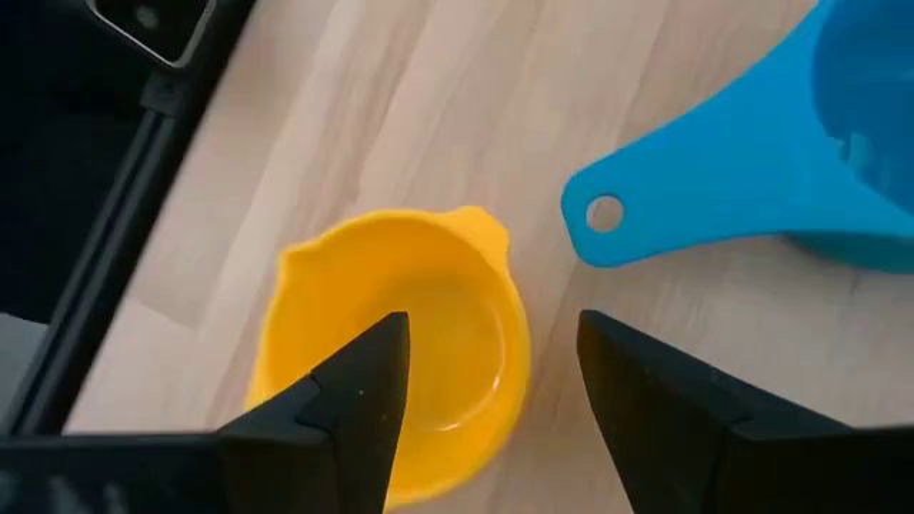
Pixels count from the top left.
Is the light blue cup located at (786, 159) on the gripper's line, within 5 centimetres?
(A) Yes
(B) No
(B)
Looking down from my wrist, is the yellow cup located at (414, 261) off to my left?
(A) No
(B) Yes
(B)
How much approach distance remains between the fingertips and the yellow cup located at (414, 261)?
(A) 5 centimetres
(B) 2 centimetres
(C) 3 centimetres
(A)
